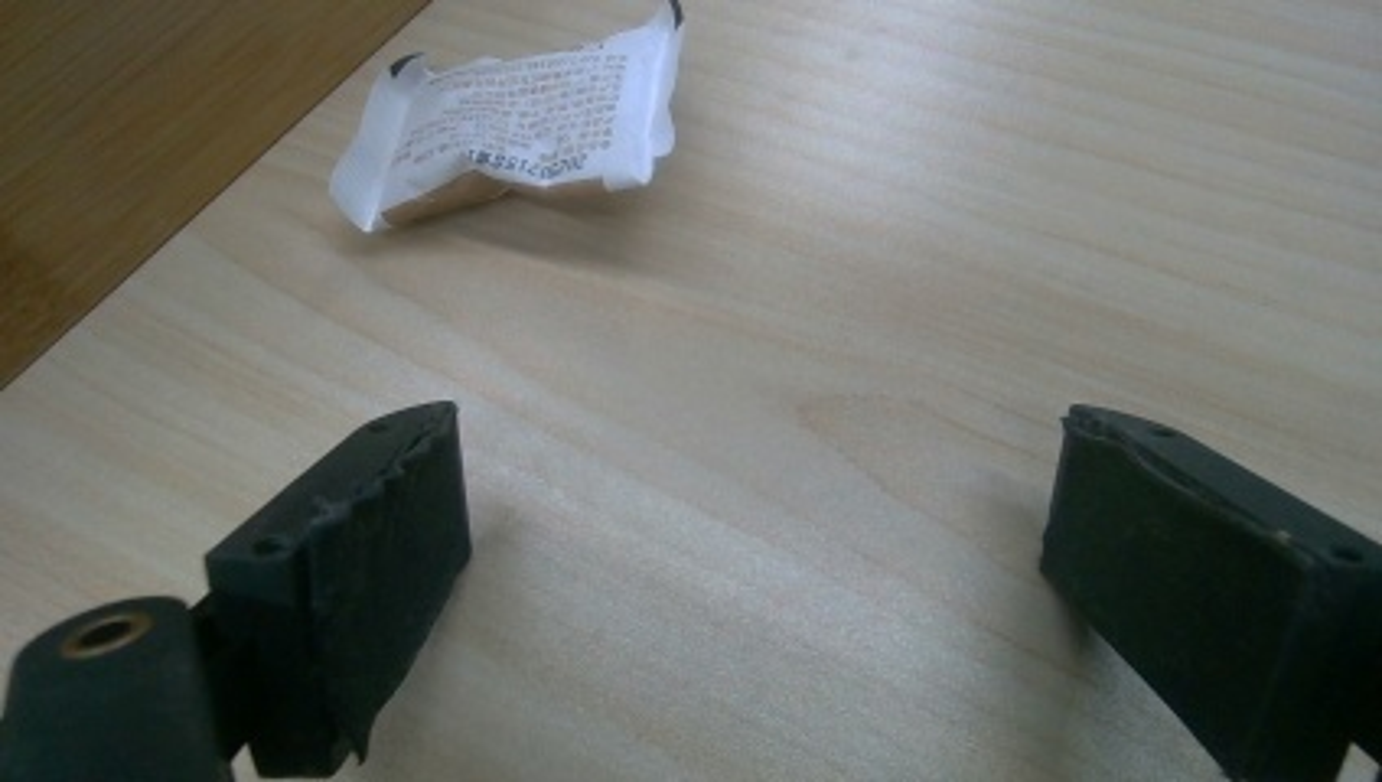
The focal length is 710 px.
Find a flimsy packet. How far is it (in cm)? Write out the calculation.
Position in the image: (519, 115)
Edges: (343, 157), (672, 89)
Size in pixels = √((672 - 343)² + (157 - 89)²) = 336 px
Real size ≈ 5.9 cm
Distance from the camera = focal length × real size / size in pixels = 710 × 5.9 / 336 = 12.5 cm
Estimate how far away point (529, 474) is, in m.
0.11
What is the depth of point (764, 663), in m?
0.10
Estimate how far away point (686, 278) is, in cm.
12.7
